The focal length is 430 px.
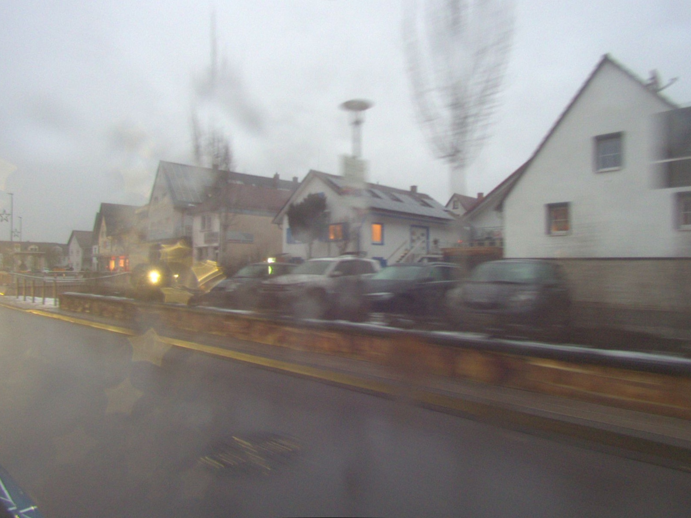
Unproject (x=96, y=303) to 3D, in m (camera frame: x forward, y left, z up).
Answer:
(11.95, 7.01, -1.21)

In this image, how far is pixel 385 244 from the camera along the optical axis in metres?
29.1

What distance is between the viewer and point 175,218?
4341 centimetres

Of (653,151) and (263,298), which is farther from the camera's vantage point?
(653,151)

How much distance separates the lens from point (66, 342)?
843 centimetres

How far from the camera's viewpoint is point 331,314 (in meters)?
6.69

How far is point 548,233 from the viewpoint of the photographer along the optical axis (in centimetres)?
1836

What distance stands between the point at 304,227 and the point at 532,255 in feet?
45.7

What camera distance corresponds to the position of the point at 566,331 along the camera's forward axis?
4.82 m

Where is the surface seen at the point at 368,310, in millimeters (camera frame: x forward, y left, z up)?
(6875, -368, -796)

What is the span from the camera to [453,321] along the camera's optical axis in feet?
21.1

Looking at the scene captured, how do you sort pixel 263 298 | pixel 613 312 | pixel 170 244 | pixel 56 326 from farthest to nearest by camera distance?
1. pixel 170 244
2. pixel 56 326
3. pixel 263 298
4. pixel 613 312

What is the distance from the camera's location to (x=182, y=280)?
35.9ft

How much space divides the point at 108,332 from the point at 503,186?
3107 centimetres

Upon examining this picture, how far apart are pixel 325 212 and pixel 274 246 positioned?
1309 centimetres

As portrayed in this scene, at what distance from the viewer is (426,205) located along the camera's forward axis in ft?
119

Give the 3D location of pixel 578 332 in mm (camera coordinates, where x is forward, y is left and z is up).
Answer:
(4670, -2489, -762)

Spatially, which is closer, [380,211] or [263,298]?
[263,298]

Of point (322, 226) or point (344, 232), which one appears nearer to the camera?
point (344, 232)

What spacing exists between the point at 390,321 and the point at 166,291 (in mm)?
6511

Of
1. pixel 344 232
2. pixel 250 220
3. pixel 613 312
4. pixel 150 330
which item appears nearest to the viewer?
pixel 613 312

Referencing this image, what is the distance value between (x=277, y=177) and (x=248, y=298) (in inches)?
1920

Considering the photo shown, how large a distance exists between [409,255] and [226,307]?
20967 mm
